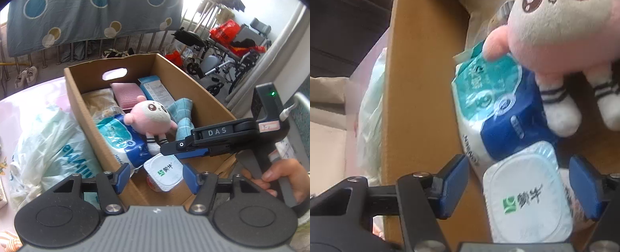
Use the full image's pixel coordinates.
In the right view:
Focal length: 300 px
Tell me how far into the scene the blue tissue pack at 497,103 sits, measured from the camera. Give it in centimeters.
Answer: about 24.2 cm
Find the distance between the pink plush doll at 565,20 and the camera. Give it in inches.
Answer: about 6.8 in
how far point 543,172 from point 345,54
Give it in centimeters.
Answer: about 88.6 cm
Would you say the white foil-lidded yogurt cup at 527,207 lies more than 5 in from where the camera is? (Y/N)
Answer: Y
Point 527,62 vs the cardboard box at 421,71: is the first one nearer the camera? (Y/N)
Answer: Y
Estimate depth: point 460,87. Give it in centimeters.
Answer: about 27.3 cm
